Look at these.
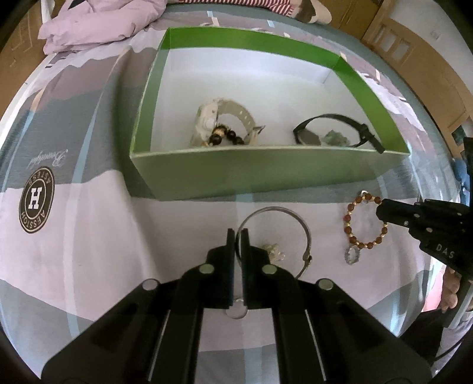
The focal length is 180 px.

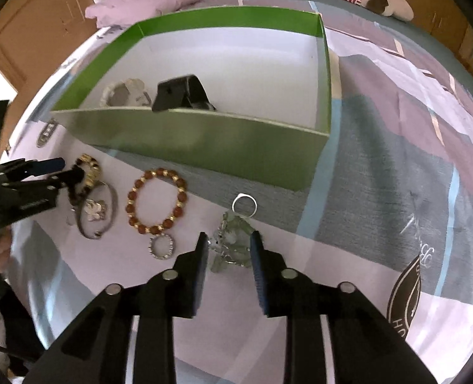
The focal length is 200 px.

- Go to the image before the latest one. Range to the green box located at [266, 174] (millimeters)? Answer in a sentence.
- That's 129 millimeters.
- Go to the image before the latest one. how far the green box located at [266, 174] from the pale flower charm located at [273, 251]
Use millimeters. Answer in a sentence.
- It comes to 63 millimeters.
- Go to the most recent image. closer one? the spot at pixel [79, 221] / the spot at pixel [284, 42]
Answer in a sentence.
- Pretty sure it's the spot at pixel [79, 221].
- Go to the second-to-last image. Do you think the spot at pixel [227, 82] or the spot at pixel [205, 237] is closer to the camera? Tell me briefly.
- The spot at pixel [205, 237], I think.
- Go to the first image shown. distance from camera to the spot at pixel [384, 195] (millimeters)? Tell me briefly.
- Looks like 198 millimeters.
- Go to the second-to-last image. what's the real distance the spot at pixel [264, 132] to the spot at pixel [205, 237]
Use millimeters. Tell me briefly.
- Roughly 128 millimeters.
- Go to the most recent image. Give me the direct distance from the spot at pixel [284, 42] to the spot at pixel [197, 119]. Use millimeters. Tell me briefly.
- About 206 millimeters.
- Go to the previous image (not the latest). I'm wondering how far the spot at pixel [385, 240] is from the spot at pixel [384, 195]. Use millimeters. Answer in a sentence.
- My estimate is 67 millimeters.
